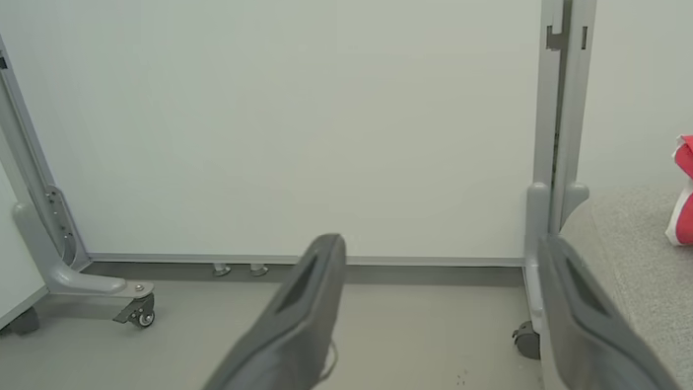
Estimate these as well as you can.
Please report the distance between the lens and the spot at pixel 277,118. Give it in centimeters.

90.5

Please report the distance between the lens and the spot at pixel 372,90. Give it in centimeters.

84.0

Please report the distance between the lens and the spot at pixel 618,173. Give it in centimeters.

78.2

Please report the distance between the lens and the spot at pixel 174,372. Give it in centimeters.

86.4

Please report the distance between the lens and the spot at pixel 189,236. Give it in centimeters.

106.0

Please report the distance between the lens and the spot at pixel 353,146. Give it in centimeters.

89.0

